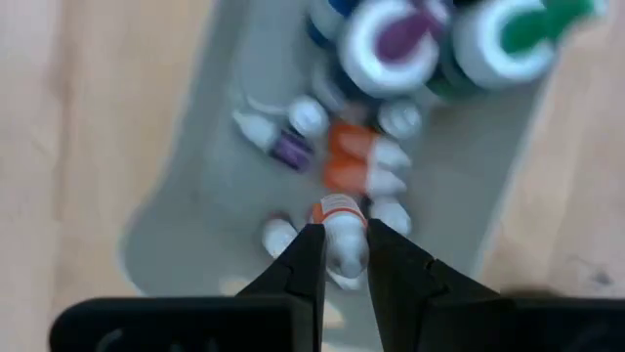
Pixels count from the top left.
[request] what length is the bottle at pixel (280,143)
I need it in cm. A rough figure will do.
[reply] 5 centimeters
